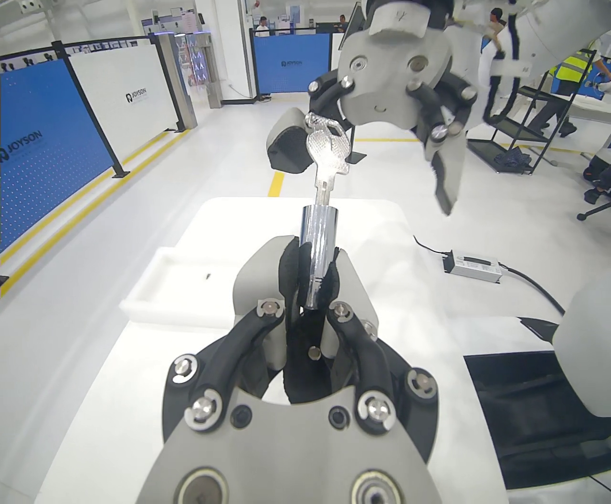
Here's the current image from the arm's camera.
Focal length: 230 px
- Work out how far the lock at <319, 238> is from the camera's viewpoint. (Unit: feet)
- 0.4 ft
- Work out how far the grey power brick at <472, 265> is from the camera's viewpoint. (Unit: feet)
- 4.0 ft
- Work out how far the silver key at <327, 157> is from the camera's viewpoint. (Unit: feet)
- 0.4 ft
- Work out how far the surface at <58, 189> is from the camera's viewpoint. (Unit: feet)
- 5.8 ft
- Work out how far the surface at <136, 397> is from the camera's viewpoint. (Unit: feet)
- 1.1 ft
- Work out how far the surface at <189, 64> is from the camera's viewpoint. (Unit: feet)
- 12.4 ft
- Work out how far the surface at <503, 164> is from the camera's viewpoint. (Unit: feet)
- 6.8 ft
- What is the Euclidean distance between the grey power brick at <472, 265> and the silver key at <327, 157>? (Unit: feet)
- 4.8 ft
